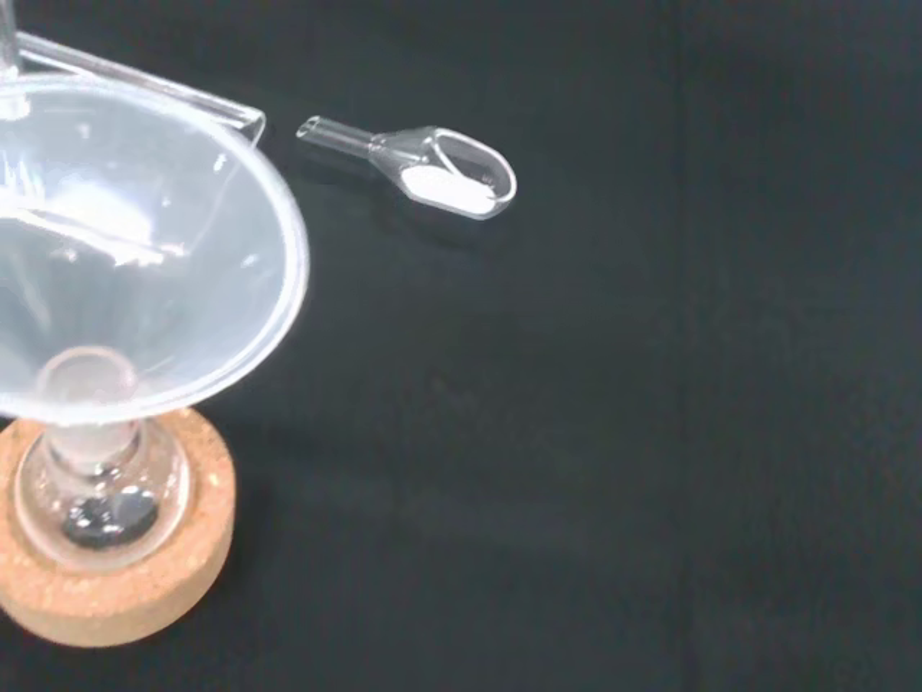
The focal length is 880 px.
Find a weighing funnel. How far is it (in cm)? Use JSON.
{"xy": [440, 172], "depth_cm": 42.5}
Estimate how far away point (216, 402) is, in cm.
34.2
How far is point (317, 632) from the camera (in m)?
0.302
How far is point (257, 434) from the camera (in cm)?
33.8
